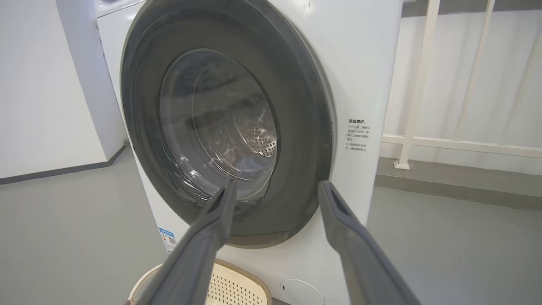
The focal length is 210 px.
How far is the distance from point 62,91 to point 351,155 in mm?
1776

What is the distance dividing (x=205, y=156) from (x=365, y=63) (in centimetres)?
37.2

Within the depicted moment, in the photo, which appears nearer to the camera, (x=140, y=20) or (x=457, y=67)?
(x=140, y=20)

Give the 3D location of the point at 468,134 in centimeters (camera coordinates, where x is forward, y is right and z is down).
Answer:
(91.2, 90.4, -7.6)

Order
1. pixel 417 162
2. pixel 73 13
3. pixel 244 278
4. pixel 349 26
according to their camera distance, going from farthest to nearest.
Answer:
pixel 73 13
pixel 417 162
pixel 244 278
pixel 349 26

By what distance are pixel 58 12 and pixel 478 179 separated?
7.893 feet

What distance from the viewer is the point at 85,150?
141.6 centimetres

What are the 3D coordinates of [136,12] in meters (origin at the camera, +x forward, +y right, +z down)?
(0.386, -0.255, -0.266)

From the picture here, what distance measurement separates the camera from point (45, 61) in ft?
3.885

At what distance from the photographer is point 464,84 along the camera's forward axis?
0.858 meters

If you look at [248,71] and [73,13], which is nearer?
[248,71]

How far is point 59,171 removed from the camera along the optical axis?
1407mm

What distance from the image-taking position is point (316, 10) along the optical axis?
26.7 centimetres

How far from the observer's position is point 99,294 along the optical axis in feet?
1.866

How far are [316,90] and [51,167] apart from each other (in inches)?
76.54

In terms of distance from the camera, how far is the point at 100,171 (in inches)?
55.53

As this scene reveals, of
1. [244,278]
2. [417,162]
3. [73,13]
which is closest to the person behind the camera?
[244,278]

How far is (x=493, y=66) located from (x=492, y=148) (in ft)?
1.142

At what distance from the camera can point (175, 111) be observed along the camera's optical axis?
456 mm

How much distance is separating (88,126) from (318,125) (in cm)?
171.2

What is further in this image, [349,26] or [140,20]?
[140,20]

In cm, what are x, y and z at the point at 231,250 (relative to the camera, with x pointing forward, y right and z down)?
(51.2, -9.3, 24.4)

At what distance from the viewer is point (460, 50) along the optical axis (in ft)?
2.722
